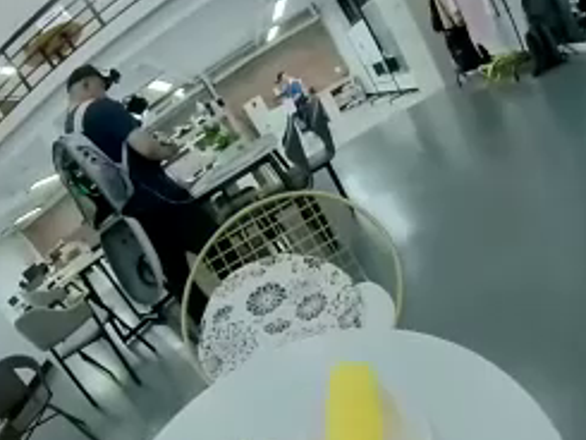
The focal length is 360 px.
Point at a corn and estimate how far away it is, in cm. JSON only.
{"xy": [355, 412], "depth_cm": 29.4}
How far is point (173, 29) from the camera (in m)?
3.950
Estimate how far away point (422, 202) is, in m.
2.137
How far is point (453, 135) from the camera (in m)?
2.643
